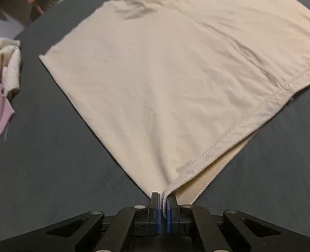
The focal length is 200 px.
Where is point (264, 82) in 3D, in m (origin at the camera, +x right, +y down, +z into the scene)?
(0.108, -0.047, 0.180)

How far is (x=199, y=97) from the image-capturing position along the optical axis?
19.3 cm

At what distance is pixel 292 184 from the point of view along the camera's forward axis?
13.1 cm

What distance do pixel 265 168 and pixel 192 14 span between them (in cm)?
23.0

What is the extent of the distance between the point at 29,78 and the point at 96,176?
0.256m

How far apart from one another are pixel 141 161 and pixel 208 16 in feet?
0.716

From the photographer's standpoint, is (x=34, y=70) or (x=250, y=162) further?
(x=34, y=70)

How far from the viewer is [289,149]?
144mm

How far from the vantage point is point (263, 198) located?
134 mm

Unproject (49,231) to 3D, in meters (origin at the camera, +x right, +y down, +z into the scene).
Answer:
(-0.046, 0.043, 0.070)

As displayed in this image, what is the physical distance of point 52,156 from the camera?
0.220 m

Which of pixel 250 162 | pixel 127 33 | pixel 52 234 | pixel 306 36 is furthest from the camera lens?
pixel 127 33

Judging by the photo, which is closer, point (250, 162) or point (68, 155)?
point (250, 162)

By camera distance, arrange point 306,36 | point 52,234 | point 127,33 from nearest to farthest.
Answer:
point 52,234 → point 306,36 → point 127,33

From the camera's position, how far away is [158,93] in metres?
0.209

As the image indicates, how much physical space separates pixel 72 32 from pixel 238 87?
315 millimetres

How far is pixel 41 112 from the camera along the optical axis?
0.259 m

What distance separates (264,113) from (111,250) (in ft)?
0.537

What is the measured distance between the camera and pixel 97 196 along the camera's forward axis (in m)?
0.184

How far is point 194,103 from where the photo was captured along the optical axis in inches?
7.52

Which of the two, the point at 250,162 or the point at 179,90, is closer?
the point at 250,162

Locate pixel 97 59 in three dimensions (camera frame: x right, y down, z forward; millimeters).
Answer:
(-79, -94, 267)

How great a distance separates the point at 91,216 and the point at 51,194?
0.144 m
